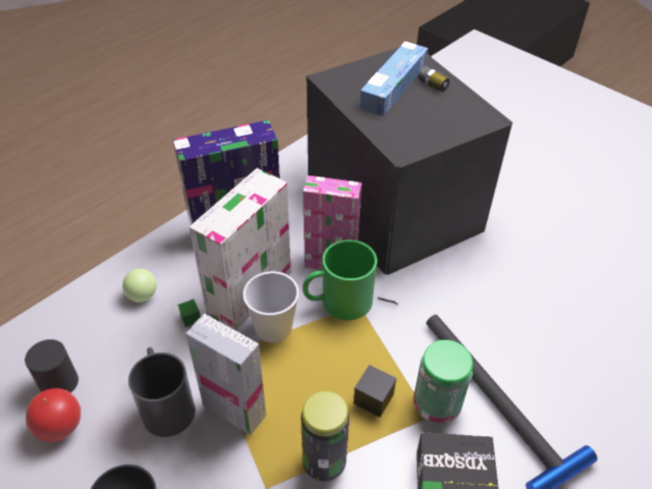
Depth reading at the jar at x=324, y=435, in millimeters? Answer in JSON.
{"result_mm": 853}
Find the distance between the box at x=392, y=78 and the block at x=188, y=312. Answer in millimeters. Answer in JSON.
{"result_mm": 513}
More than 600 millimeters between the camera and the box at x=392, y=78? Answer in JSON.
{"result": true}
The point at x=504, y=191 and the block at x=188, y=312: which of them is farther from the lens? Answer in JSON.
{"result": "point at x=504, y=191"}
What's the distance from my viewpoint to the point at x=373, y=349, in millimeters? Answer in JSON.
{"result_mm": 1102}
Depth check: which is nearer the camera, the point at x=510, y=279 or the point at x=359, y=416? Answer in JSON.
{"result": "point at x=359, y=416"}
